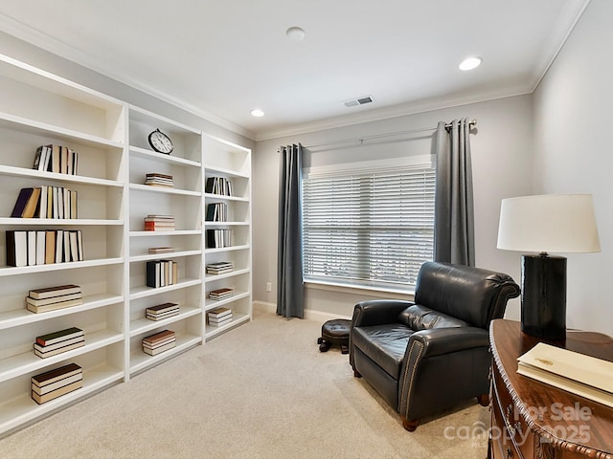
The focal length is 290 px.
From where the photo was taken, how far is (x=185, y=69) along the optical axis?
2.59 m

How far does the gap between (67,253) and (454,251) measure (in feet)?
11.0

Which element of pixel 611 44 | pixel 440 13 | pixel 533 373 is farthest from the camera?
pixel 440 13

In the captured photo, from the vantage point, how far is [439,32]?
2.09 metres

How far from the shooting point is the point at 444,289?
2.38m

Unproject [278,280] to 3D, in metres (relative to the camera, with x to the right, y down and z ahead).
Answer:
(-0.40, 0.72, 4.15)

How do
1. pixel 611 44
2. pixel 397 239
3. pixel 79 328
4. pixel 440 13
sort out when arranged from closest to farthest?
pixel 611 44 < pixel 440 13 < pixel 79 328 < pixel 397 239

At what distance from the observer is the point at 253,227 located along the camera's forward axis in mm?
4441

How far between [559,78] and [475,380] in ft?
7.31

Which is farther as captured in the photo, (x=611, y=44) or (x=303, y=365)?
(x=303, y=365)

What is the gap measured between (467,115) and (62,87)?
359 centimetres

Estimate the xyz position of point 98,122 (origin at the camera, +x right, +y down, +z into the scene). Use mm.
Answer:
(-1760, -902, 2482)

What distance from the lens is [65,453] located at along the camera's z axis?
64.8 inches

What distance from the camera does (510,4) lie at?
181 centimetres

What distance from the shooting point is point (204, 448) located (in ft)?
5.59

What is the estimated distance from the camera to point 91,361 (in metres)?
2.45

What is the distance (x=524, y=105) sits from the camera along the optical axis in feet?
9.39

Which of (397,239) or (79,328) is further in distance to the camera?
(397,239)

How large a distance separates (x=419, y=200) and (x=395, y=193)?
286 millimetres

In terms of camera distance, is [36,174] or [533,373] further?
[36,174]

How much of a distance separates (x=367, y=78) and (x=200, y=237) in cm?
231

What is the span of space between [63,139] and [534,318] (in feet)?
10.5

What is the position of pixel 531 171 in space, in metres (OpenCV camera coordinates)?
(2.18, -0.56, 2.85)
